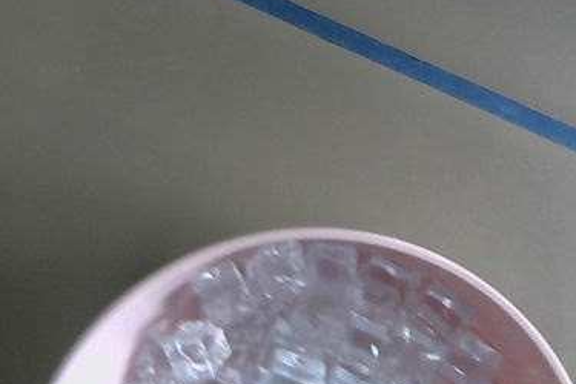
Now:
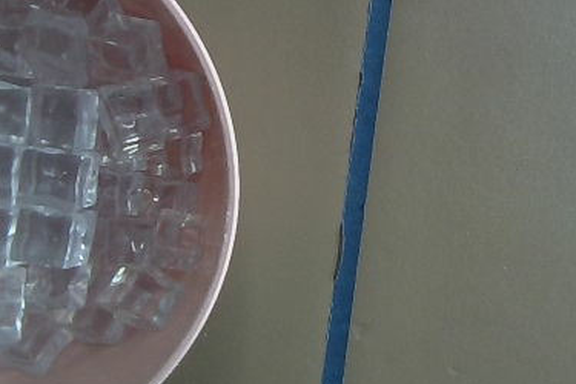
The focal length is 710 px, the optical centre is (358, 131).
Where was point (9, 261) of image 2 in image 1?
out of view
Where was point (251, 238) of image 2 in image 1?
out of view
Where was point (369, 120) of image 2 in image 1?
out of view
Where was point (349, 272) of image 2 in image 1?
out of view
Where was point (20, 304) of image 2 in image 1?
out of view
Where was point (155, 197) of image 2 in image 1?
out of view
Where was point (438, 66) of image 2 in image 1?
out of view
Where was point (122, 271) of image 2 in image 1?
out of view
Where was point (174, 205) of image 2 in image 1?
out of view
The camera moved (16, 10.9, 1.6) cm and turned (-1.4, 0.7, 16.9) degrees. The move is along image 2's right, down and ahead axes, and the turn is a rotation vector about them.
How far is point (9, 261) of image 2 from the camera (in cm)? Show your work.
Same point in image 1: out of view, so can't triangulate
Estimated depth ~ 28.2 cm
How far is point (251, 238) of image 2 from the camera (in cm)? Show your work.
Same point in image 1: out of view, so can't triangulate
Estimated depth ~ 33.6 cm
